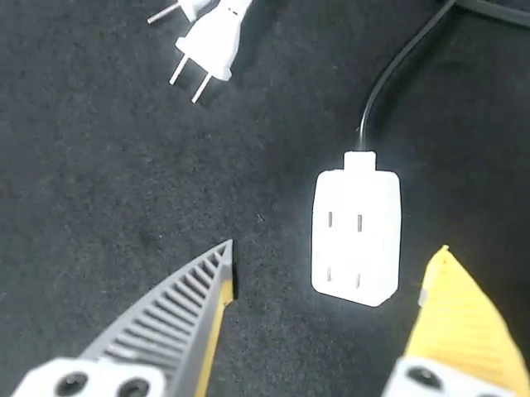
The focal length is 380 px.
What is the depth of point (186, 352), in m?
0.080
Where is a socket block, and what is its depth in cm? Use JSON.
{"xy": [356, 240], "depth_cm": 14.3}
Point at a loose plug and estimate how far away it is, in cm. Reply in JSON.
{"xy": [211, 45], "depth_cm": 15.0}
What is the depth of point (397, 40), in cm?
15.4
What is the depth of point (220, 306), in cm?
10.8
